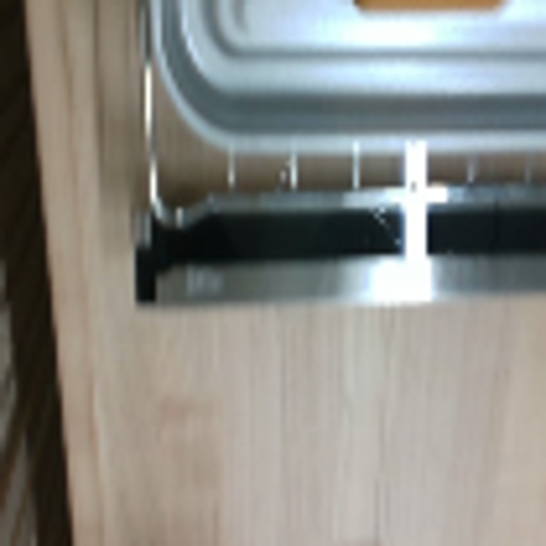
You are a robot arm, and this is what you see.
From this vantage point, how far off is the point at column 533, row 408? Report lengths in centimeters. 38 centimeters.
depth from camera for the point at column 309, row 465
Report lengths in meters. 0.38 meters.
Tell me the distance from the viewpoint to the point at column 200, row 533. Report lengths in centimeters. 39 centimeters.
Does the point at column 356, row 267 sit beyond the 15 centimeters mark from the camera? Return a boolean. True
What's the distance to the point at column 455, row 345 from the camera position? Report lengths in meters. 0.36 meters.
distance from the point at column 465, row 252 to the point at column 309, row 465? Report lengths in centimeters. 14 centimeters.
